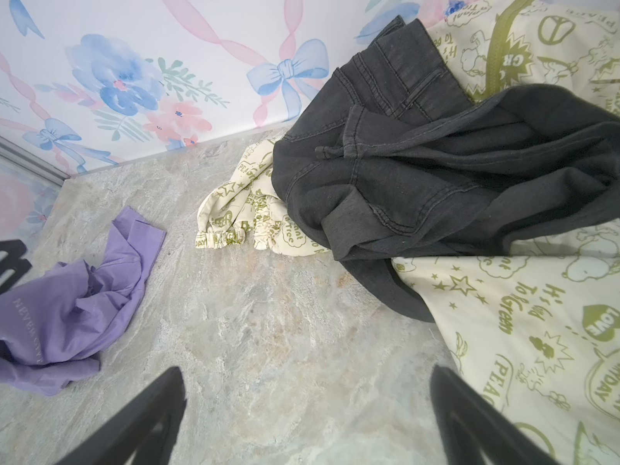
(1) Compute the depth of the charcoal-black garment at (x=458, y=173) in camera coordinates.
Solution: ~0.271 meters
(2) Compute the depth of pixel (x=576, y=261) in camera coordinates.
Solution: ~0.219 meters
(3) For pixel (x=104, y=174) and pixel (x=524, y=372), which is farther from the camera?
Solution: pixel (x=104, y=174)
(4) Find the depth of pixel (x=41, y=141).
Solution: ~0.598 meters
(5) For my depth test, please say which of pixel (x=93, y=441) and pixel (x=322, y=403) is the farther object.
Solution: pixel (x=322, y=403)
